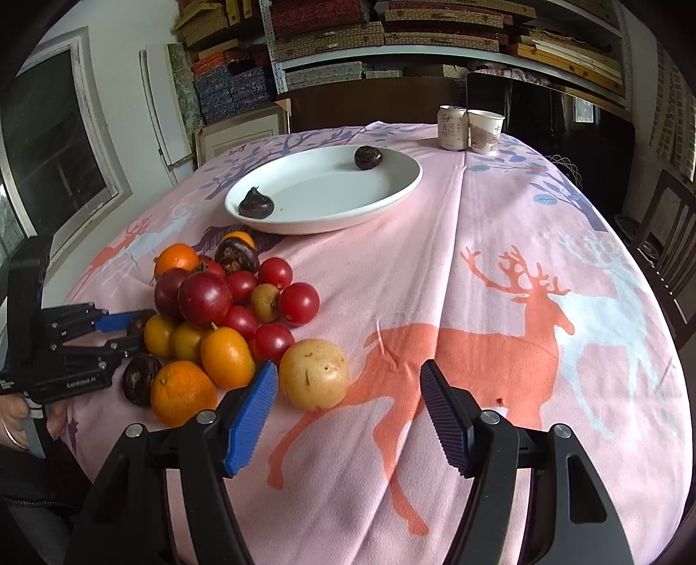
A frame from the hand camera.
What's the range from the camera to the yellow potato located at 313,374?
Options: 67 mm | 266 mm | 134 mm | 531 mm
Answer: 134 mm
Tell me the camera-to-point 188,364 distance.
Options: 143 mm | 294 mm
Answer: 143 mm
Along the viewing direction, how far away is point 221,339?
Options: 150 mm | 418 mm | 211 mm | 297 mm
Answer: 150 mm
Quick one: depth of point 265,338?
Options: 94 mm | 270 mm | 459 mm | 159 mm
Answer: 159 mm
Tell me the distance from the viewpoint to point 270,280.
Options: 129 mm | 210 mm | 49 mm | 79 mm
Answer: 210 mm
